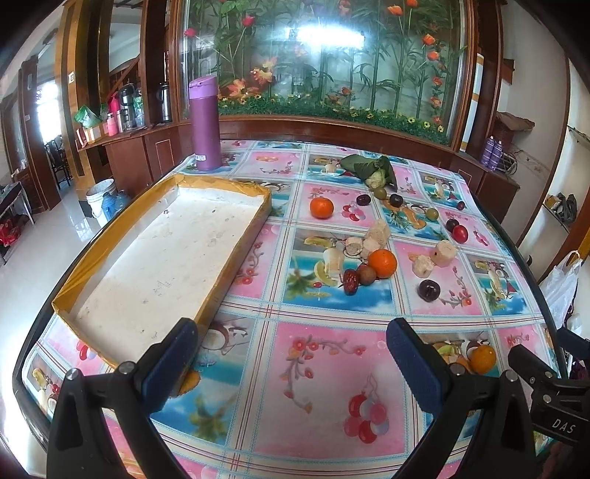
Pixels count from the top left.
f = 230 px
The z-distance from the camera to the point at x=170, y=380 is seventy-two millimetres.
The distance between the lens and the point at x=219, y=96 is one thousand seventy-three millimetres.
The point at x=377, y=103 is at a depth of one thousand forty-nine millimetres.
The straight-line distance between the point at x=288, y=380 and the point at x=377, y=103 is one thousand four hundred nineteen millimetres.
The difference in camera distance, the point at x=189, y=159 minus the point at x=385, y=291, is two hundred fifty-one millimetres.
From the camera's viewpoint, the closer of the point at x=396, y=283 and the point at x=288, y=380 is the point at x=288, y=380.
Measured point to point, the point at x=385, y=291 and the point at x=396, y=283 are twenty-one millimetres apart.
